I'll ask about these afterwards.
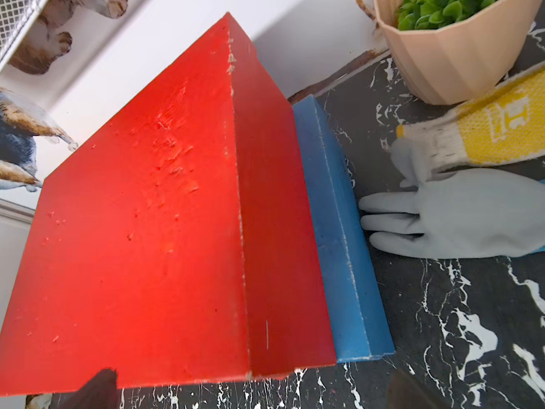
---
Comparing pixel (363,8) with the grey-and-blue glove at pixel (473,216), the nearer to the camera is the grey-and-blue glove at pixel (473,216).
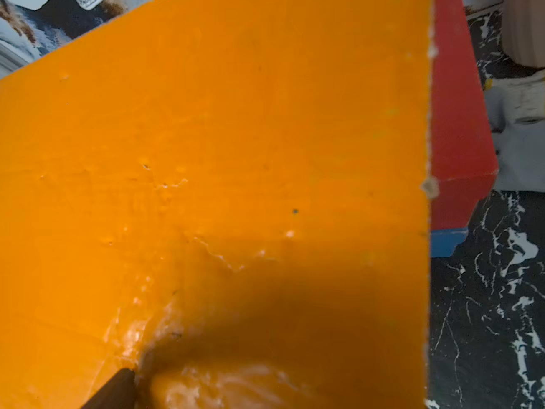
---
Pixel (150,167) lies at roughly 0.09m from the camera.
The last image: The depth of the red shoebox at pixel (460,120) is 0.21m.
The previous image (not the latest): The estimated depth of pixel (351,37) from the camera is 0.44m.
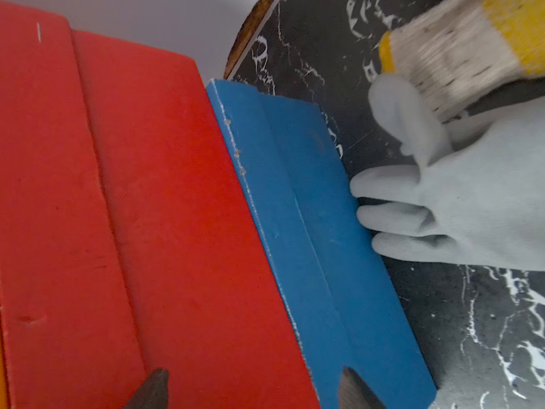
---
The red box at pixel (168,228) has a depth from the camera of 0.13m.
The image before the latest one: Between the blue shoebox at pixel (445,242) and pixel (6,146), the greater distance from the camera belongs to the blue shoebox at pixel (445,242).
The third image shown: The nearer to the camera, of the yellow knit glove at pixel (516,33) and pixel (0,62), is pixel (0,62).
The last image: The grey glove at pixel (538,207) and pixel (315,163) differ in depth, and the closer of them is the grey glove at pixel (538,207).
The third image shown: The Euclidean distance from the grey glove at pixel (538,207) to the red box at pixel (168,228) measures 0.19m.
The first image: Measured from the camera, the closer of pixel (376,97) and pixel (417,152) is pixel (417,152).
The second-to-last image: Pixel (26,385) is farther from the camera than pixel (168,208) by 0.02m.
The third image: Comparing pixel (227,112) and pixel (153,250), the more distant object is pixel (227,112).
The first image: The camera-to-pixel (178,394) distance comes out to 0.42m.
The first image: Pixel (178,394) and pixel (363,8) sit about 0.60m from each other.
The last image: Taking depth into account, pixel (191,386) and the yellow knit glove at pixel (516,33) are 0.23m apart.
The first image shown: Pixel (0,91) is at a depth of 0.46m.
